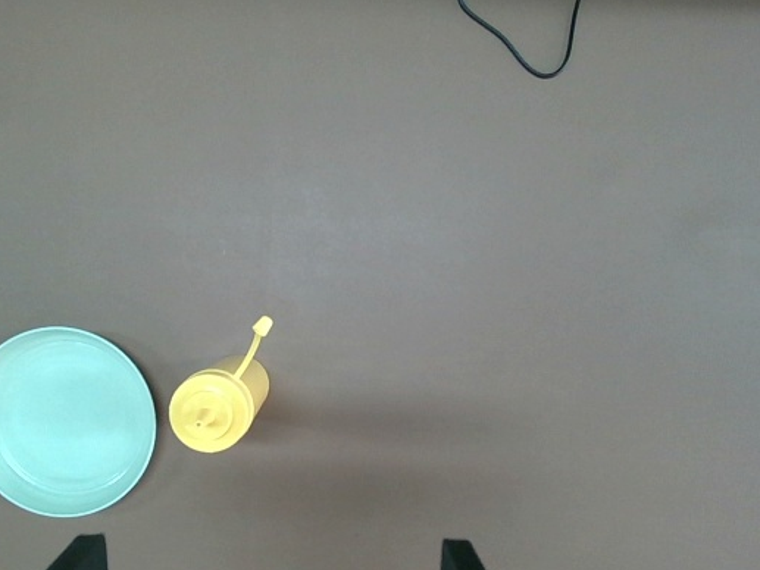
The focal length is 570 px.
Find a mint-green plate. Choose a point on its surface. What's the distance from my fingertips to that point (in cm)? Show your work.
Where the fingertips would meet: pixel (279, 553), depth ≈ 16.4 cm
Mint-green plate: pixel (59, 413), depth ≈ 59.7 cm
Ahead = object depth - fingertip depth = 59.7 - 16.4 = 43.3 cm
Right of the fingertips ≈ -26.0 cm
Down from the fingertips ≈ 1.1 cm
Total distance = √(ahead² + right² + down²) = √(43.3² + (-26.0)² + 1.1²) = 50.5 cm
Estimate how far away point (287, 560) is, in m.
0.613
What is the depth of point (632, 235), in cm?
58.3
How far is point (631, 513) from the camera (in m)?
0.605
